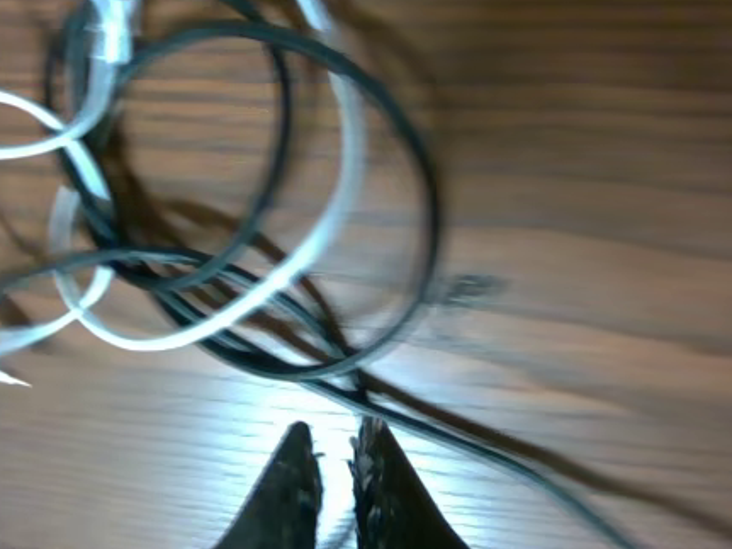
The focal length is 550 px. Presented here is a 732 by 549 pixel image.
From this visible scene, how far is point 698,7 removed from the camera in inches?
5.50

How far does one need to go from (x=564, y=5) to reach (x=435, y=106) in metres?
0.039

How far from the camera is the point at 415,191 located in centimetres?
15.6

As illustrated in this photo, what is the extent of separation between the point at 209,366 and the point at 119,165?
0.069m

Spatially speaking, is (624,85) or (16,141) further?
(16,141)

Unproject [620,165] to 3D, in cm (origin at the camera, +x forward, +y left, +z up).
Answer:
(14.9, -6.6, 2.8)

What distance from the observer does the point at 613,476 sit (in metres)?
0.166

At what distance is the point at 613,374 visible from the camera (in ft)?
0.525

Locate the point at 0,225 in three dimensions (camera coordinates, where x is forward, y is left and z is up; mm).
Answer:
(175, 122, 17)

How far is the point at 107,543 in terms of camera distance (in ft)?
0.640

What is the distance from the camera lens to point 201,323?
0.168 m

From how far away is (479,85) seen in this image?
0.149 metres

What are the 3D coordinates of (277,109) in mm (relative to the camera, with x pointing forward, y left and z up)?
(156, 25, 47)

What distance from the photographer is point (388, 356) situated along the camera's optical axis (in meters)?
0.167

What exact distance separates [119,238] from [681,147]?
160mm

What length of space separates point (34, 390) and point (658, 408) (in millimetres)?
201

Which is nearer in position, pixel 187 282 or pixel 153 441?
pixel 187 282

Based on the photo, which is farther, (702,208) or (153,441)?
(153,441)

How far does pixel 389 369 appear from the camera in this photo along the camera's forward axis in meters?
0.168

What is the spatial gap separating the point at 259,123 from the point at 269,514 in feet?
0.394

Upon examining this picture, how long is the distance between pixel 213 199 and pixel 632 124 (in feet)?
0.383
